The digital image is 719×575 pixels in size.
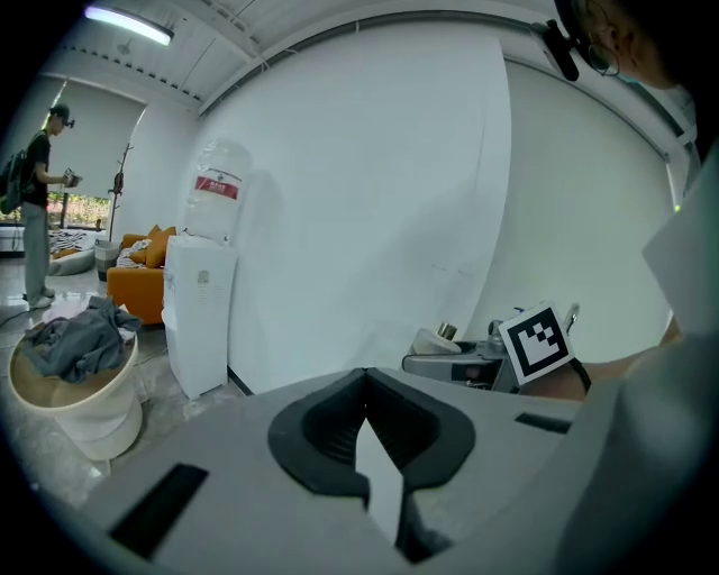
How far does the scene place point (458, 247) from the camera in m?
0.417

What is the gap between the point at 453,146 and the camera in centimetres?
40.0

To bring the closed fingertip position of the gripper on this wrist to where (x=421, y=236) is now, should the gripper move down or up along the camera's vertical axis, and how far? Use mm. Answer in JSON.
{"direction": "up", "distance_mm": 195}

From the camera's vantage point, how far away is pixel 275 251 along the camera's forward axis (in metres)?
0.659

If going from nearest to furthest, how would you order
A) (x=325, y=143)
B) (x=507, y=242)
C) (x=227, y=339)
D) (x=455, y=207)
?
(x=455, y=207), (x=507, y=242), (x=325, y=143), (x=227, y=339)

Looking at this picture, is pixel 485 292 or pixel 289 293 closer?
pixel 485 292

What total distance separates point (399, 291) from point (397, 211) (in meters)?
0.238

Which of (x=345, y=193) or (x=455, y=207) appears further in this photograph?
(x=345, y=193)

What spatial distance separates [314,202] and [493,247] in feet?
1.987

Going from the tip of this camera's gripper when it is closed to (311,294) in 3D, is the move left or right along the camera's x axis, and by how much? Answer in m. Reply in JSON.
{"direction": "left", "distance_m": 0.181}

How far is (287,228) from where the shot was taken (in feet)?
2.083

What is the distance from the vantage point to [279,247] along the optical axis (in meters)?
0.651

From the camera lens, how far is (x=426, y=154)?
0.433 m

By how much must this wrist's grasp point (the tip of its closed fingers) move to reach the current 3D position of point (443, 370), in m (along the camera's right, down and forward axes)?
(0.085, 0.041, 0.058)

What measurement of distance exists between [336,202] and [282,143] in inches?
21.54

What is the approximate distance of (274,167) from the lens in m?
0.674

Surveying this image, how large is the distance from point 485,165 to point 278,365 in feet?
3.515

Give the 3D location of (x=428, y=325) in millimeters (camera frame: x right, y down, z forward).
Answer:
(191, 109, 451)

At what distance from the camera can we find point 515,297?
1.577 feet

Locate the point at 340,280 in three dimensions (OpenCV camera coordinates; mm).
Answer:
(-63, -20, 548)

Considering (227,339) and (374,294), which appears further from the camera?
(227,339)

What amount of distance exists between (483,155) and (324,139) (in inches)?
23.68

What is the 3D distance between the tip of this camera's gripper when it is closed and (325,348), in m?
0.514

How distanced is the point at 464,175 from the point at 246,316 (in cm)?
105.0

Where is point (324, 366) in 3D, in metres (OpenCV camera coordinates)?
(-0.133, 0.295, 0.582)

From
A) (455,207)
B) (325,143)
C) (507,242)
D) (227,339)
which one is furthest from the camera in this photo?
(227,339)

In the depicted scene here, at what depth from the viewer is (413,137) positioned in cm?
44.3
